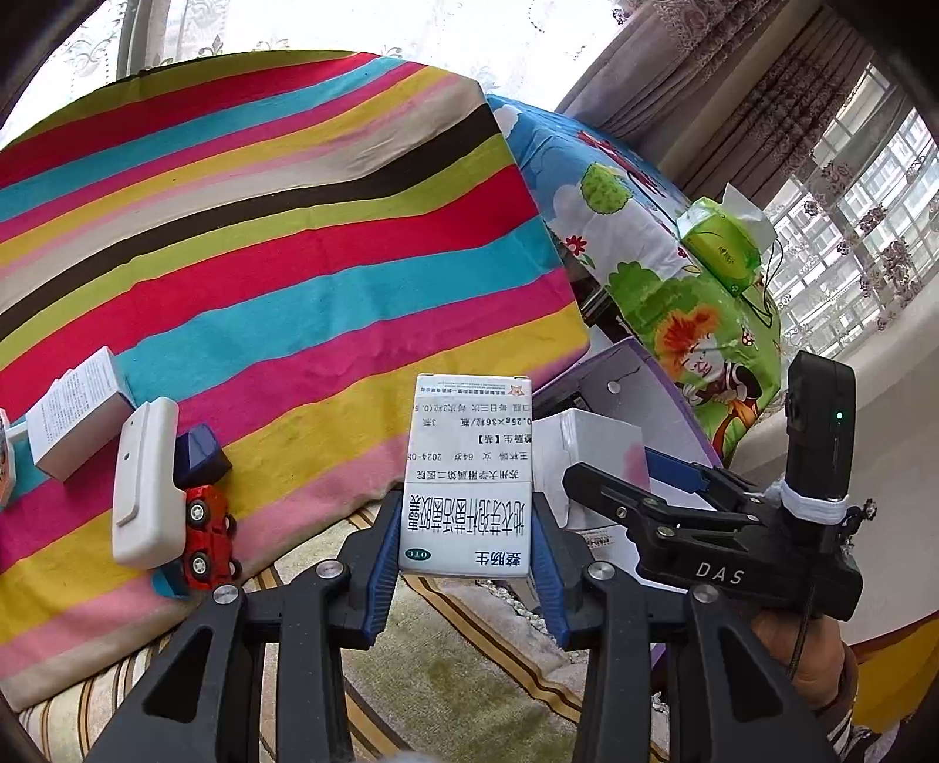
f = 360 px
1. Length of the straight line joining the white box near 468,475 and the red toy car near 206,560 (mm)?
About 131 millimetres.
2. How do the white box near 468,475 and the striped cloth near 281,234 compare, which is closer to the camera?
The white box.
3. Estimate the white box near 468,475's real width, not how big it looks in the image. Measure in mm.
About 39 millimetres.
